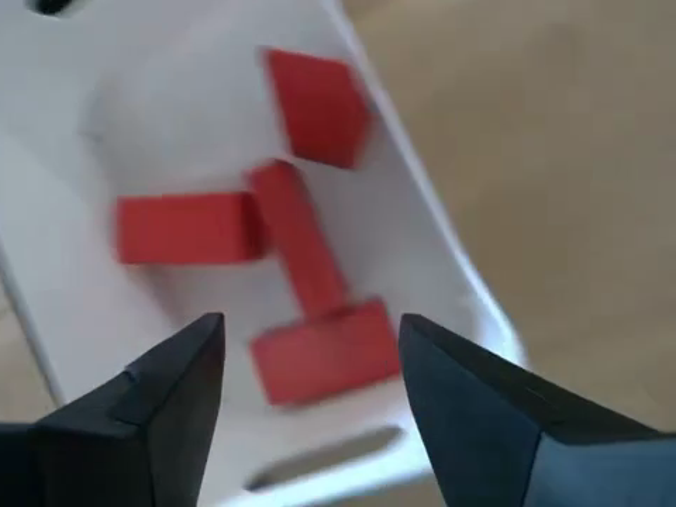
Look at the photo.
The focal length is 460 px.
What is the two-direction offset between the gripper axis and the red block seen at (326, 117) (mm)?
7 mm right; 47 mm up.

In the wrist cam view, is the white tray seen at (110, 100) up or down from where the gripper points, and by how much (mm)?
52 mm up.

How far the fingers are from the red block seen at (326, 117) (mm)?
88 mm.

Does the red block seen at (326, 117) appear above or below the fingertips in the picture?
Above.

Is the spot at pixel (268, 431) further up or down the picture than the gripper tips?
Down.

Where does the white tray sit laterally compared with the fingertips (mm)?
96 mm left.

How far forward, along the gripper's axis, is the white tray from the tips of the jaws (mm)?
149 mm.

